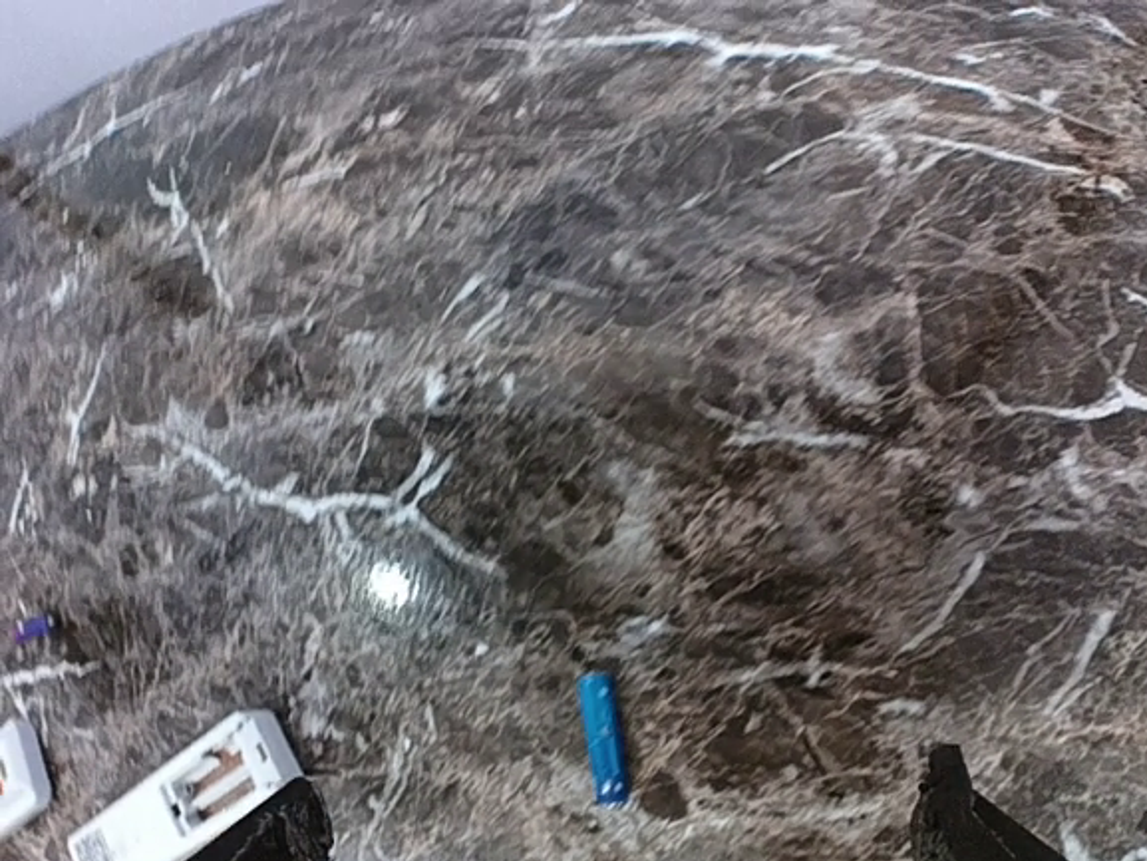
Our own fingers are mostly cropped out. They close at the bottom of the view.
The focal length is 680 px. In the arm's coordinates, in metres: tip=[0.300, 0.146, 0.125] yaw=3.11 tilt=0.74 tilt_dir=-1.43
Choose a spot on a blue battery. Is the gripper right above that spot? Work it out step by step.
Blue battery: pixel (599, 694)
Where the gripper would land: (679, 743)
Offset right in the picture ≈ -0.025 m
Offset up in the picture ≈ 0.016 m
Picture right, in the arm's axes = (cos(yaw), sin(yaw)) = (cos(3.11), sin(3.11)) = (-1.000, 0.032)
Picture up, in the arm's axes = (-sin(yaw), cos(yaw)) = (-0.032, -1.000)
Move = offset right × picture right + offset up × picture up = -0.025 × (-1.000, 0.032) + 0.016 × (-0.032, -1.000) = (0.024, -0.017) m
New position = tip + move = (0.300, 0.146) + (0.024, -0.017) = (0.324, 0.129) m
Distance to move = √(0.024² + (-0.017)²) = 0.029 m
Lined up (within 0.02 m)? 0.029 ≥ 0.02, so no
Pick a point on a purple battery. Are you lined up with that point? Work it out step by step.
Purple battery: pixel (36, 627)
Where the gripper would land: (679, 743)
Offset right in the picture ≈ -0.326 m
Offset up in the picture ≈ 0.023 m
Picture right, in the arm's axes = (cos(yaw), sin(yaw)) = (cos(3.11), sin(3.11)) = (-1.000, 0.032)
Picture up, in the arm's axes = (-sin(yaw), cos(yaw)) = (-0.032, -1.000)
Move = offset right × picture right + offset up × picture up = -0.326 × (-1.000, 0.032) + 0.023 × (-0.032, -1.000) = (0.325, -0.033) m
New position = tip + move = (0.300, 0.146) + (0.325, -0.033) = (0.625, 0.113) m
Distance to move = √(0.325² + (-0.033)²) = 0.327 m
Lined up (within 0.02 m)? 0.327 ≥ 0.02, so no
